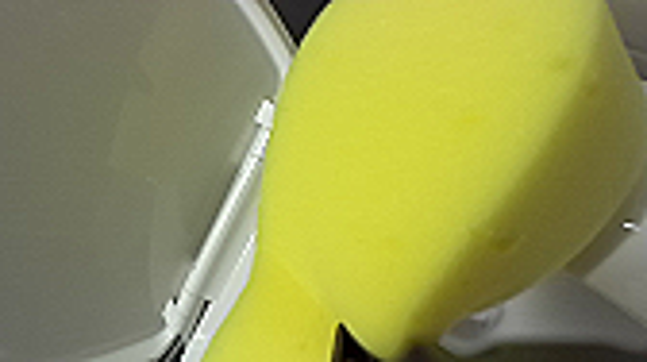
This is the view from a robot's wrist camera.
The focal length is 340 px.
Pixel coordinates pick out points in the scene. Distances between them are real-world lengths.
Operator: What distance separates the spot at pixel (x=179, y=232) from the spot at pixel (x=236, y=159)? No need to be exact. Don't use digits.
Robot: eight centimetres
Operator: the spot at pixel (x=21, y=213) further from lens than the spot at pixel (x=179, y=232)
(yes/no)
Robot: no
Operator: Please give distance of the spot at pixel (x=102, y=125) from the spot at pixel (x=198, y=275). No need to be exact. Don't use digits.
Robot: fourteen centimetres
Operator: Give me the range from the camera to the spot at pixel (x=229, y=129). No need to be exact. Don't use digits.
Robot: twenty-six centimetres
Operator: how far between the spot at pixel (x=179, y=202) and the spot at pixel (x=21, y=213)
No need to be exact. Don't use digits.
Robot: ten centimetres
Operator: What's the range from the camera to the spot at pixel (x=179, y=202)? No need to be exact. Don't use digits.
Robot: twenty-seven centimetres
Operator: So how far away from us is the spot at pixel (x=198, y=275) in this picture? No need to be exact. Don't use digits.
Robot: twenty-eight centimetres
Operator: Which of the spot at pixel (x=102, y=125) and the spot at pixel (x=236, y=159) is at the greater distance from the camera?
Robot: the spot at pixel (x=236, y=159)
